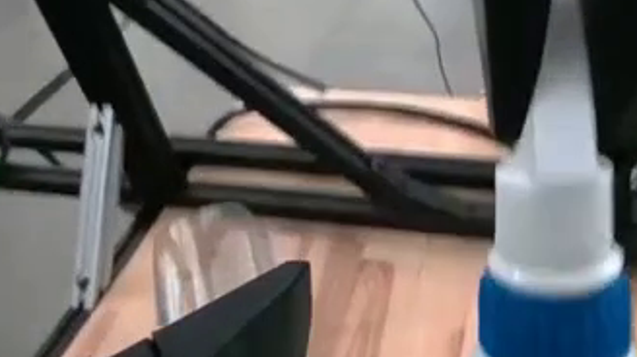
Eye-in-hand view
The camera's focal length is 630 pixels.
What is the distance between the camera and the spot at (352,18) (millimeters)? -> I'd estimate 2552 millimeters.
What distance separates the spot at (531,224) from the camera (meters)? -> Estimated at 0.104 meters.
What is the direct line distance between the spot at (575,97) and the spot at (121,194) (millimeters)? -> roughly 515 millimeters
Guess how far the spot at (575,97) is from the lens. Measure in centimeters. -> Close to 9.4 centimeters.
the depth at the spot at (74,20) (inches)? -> The spot at (74,20) sits about 18.4 inches away.
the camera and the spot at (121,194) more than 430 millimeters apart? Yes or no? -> yes
